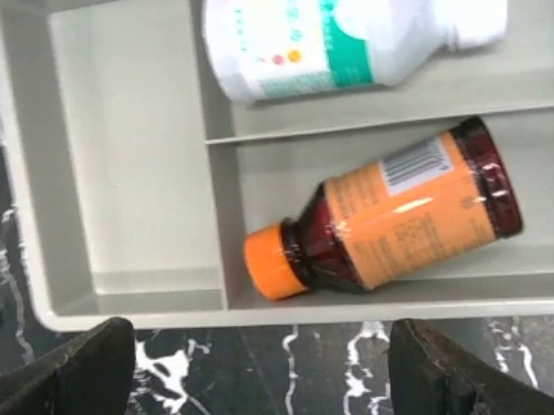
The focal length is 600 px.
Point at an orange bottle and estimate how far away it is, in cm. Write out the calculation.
Location: (433, 201)
Endpoints: (252, 279), (504, 171)
Size in the image = √((504 - 252)² + (279 - 171)²) = 274 px
Actual size ≈ 9.7 cm
Distance = focal length × actual size / size in the image = 600 × 9.7 / 274 = 21.2 cm
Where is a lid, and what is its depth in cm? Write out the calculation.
Location: (267, 262)
Endpoints: (258, 232), (284, 297)
Size in the image = √((284 - 258)² + (297 - 232)²) = 70 px
Actual size ≈ 2.7 cm
Distance = focal length × actual size / size in the image = 600 × 2.7 / 70 = 23.1 cm
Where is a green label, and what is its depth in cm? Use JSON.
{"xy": [348, 57], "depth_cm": 20.2}
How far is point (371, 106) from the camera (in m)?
0.241
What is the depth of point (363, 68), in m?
0.205
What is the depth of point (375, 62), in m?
0.203
